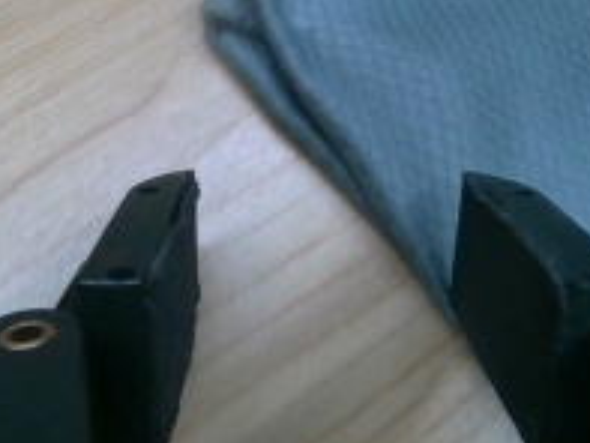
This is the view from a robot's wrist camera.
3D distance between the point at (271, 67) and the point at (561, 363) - 7.9cm
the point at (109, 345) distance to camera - 7.0cm
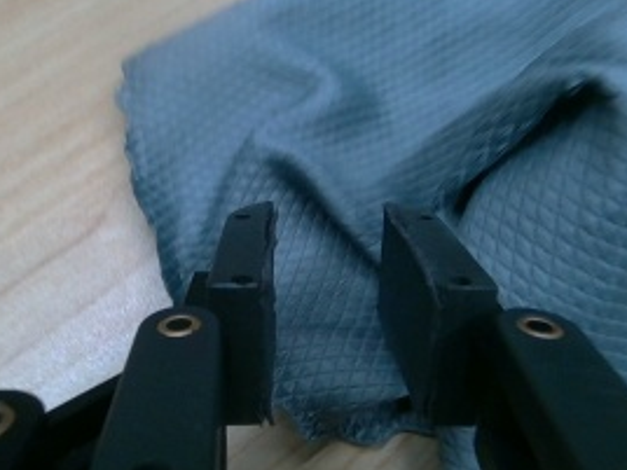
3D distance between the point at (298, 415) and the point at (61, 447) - 4.2cm
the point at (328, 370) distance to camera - 9.1cm
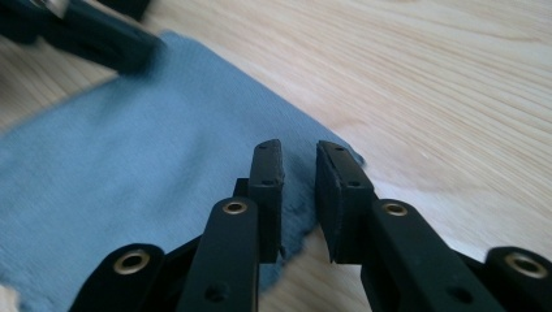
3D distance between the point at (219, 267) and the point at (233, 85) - 8.6cm
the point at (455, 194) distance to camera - 10.9cm
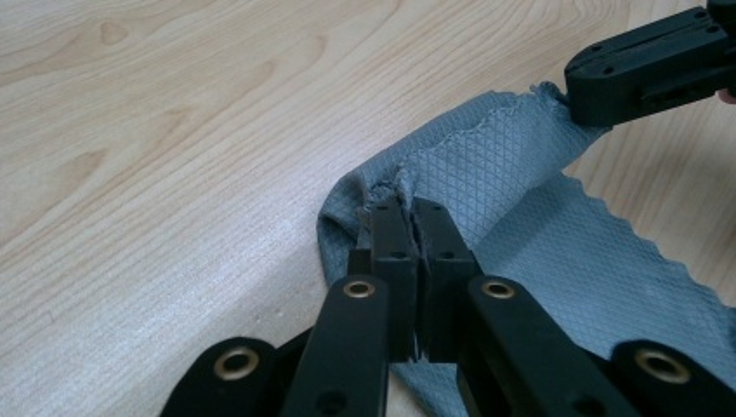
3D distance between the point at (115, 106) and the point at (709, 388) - 19.6cm
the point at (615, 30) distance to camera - 24.8cm
